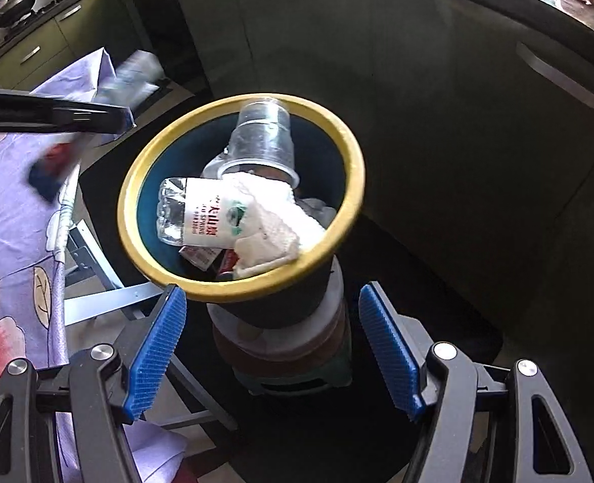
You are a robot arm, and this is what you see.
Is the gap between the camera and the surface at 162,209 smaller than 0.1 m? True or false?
False.

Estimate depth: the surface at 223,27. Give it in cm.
Approx. 73.1 cm.

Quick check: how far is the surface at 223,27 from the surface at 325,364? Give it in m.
Approx. 0.898 m.

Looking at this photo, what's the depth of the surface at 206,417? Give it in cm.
Approx. 68.4 cm.

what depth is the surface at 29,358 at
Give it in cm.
Approx. 14.9 cm.

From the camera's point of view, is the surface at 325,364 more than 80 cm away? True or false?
False.

